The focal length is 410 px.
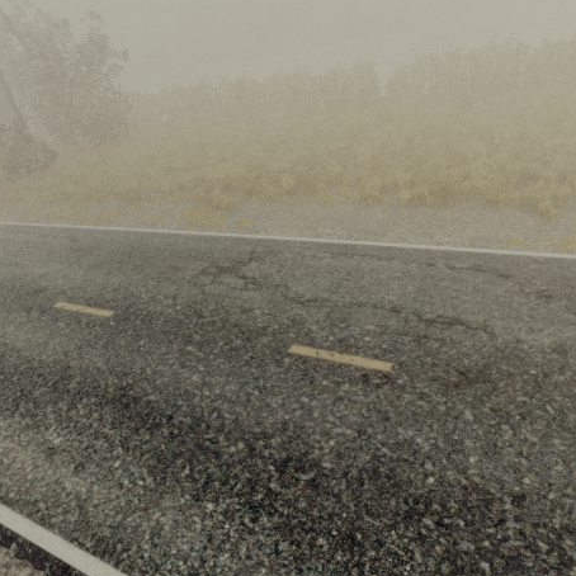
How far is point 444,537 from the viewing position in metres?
3.79

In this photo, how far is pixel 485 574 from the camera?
3475 millimetres

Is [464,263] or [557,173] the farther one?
[557,173]

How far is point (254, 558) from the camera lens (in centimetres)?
403

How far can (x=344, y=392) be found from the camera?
550cm

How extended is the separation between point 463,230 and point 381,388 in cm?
515

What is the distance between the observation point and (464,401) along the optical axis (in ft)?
16.3

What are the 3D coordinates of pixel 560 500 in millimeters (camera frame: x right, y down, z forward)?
(2729, 2132, 3819)

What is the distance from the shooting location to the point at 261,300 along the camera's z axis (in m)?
7.77

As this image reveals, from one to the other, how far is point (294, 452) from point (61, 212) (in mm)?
14245

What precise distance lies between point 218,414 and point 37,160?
20653mm

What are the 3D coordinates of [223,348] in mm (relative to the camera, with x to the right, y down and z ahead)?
(-1064, 1026, 6790)

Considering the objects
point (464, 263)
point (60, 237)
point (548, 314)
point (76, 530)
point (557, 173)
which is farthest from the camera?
point (60, 237)

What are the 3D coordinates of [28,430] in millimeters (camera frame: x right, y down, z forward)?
(-3943, 2190, 6196)

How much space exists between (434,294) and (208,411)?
4.18 meters

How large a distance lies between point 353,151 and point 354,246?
23.0ft

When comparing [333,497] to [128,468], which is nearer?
[333,497]

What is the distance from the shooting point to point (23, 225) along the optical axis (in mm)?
14545

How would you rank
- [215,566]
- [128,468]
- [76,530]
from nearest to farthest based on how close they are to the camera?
[215,566]
[76,530]
[128,468]

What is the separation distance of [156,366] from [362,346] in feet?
11.2

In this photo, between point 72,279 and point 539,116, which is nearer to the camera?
point 72,279

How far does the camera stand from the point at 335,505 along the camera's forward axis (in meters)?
4.27
